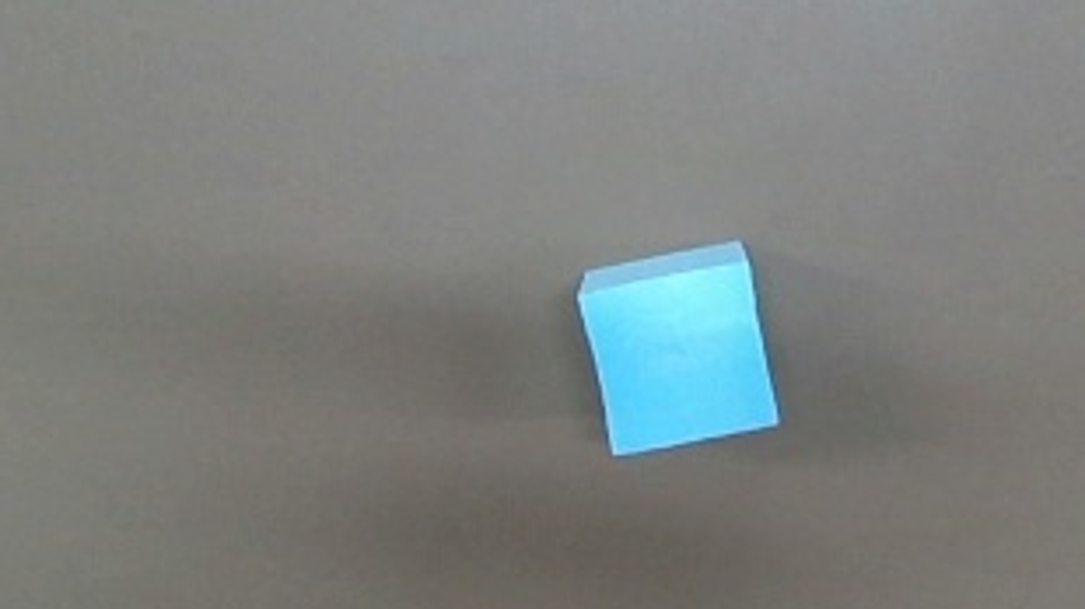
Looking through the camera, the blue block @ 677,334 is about 0.483 m away.
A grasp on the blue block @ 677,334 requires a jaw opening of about 0.060 m.
